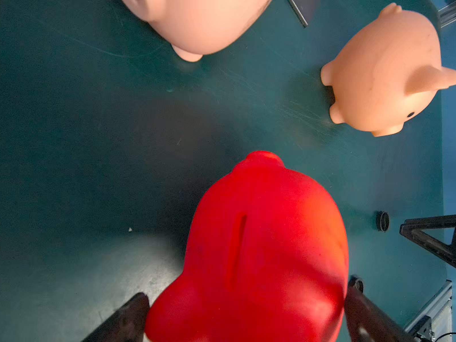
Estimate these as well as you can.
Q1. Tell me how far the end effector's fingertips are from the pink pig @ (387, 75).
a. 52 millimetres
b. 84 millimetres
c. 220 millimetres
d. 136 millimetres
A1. c. 220 millimetres

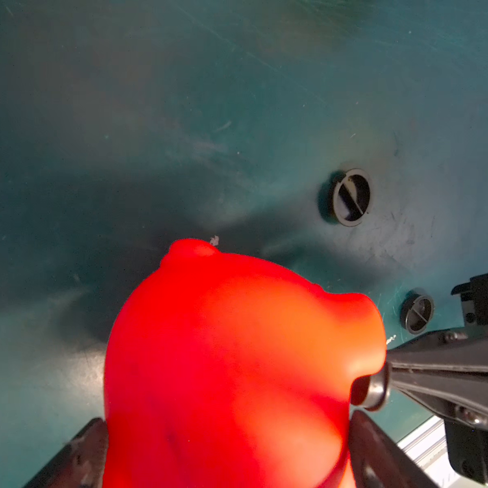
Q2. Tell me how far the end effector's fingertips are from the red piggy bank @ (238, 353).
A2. 22 millimetres

